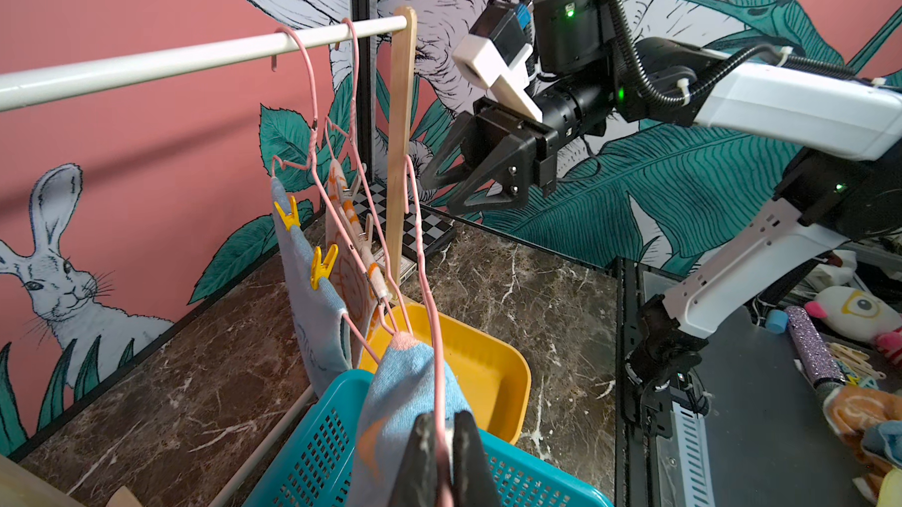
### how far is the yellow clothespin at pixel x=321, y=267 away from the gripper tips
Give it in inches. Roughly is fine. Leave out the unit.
12

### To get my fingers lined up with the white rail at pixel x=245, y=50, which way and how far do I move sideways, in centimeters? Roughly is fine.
left by 13

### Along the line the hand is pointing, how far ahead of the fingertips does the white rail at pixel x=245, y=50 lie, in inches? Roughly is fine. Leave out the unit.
8

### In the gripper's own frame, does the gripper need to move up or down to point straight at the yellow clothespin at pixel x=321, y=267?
down

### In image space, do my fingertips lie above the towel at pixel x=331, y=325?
No

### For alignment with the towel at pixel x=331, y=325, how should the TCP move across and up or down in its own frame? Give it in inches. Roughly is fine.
left by 5; down by 7

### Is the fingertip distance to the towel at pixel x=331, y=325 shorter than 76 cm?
Yes

